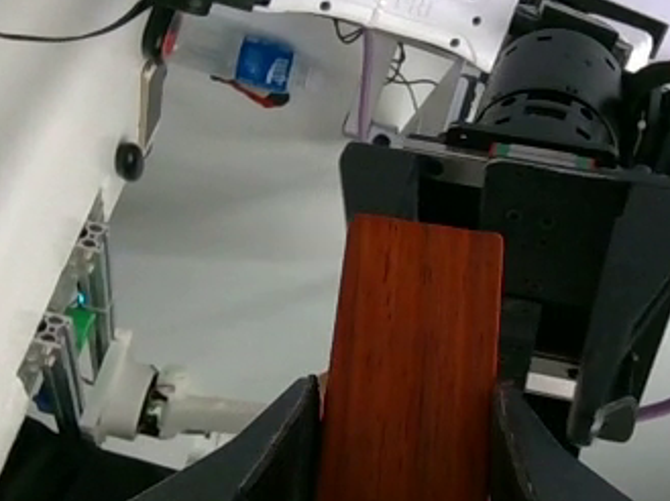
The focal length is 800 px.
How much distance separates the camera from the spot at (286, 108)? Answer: I'd say 121 cm.
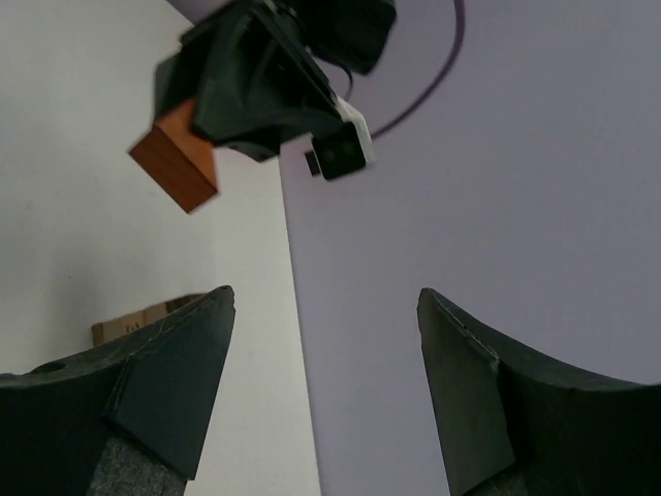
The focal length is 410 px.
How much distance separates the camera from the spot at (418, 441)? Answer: I'd say 61 cm.
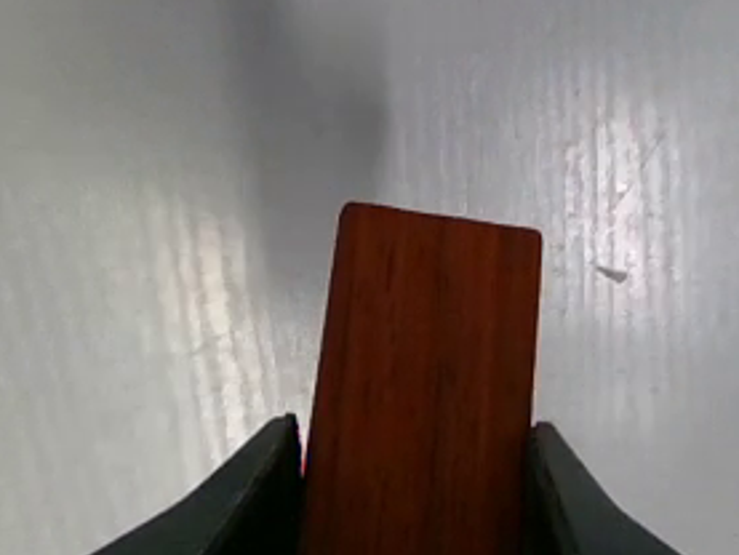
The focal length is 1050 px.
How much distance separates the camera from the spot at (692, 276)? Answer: I'd say 22 cm.
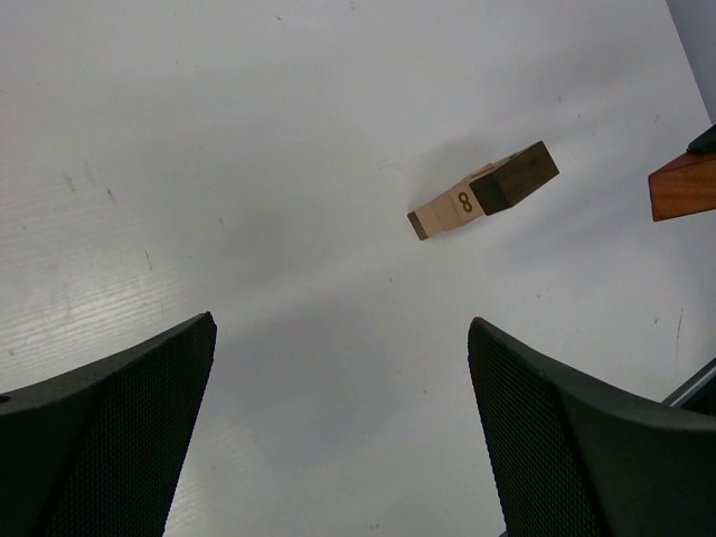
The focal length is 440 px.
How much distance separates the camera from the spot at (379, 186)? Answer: I'd say 43 cm.
